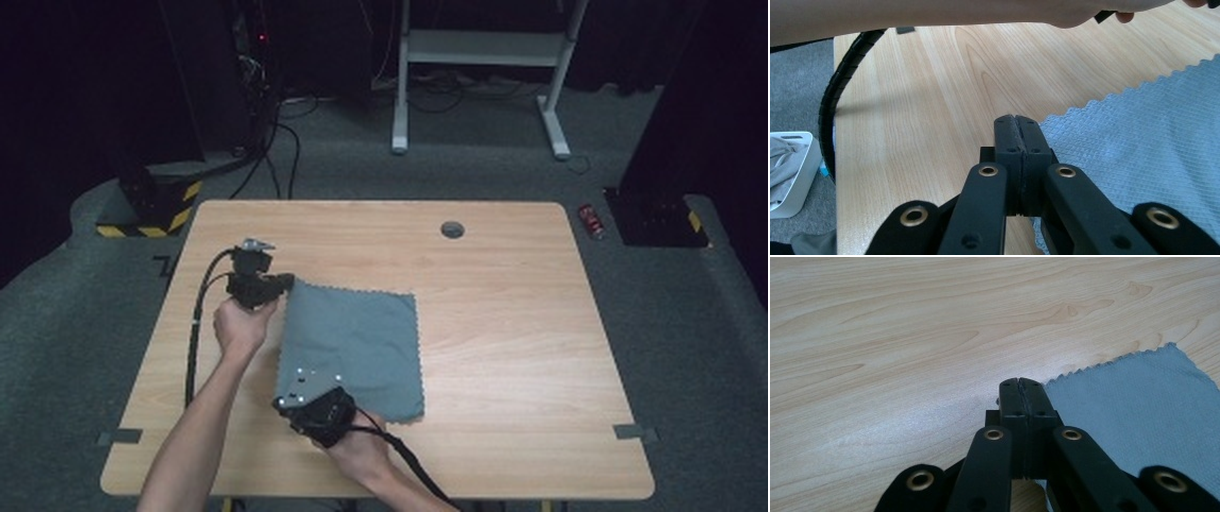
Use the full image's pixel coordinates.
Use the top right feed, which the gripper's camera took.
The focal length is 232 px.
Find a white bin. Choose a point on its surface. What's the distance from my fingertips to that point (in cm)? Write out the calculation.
Where the fingertips would meet: at (1012, 140), depth ≈ 11.2 cm
White bin: at (790, 175), depth ≈ 79.9 cm
Forward = object depth - fingertip depth = 79.9 - 11.2 = 68.7 cm
Right of the fingertips ≈ -72.0 cm
Down from the fingertips ≈ 16.3 cm
Straight-line distance = √(forward² + right² + down²) = √(68.7² + (-72.0)² + 16.3²) = 100.8 cm
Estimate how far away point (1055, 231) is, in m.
0.07
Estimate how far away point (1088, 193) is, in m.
0.06
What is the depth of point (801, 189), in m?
0.80
